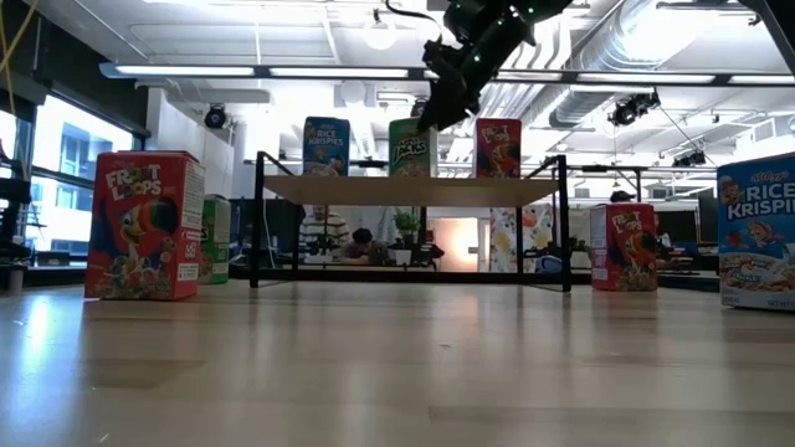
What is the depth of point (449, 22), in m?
0.667
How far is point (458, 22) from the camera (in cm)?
64.7
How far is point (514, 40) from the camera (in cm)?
60.5
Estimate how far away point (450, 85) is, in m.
0.562
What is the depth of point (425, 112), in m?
0.634
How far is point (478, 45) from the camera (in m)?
0.611
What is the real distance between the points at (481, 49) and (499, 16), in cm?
5.3
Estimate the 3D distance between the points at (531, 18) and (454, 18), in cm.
12.0
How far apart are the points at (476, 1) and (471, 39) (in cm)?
5.3
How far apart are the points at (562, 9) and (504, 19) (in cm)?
8.5
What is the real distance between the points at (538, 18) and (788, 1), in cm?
28.0
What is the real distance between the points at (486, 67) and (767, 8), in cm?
31.7
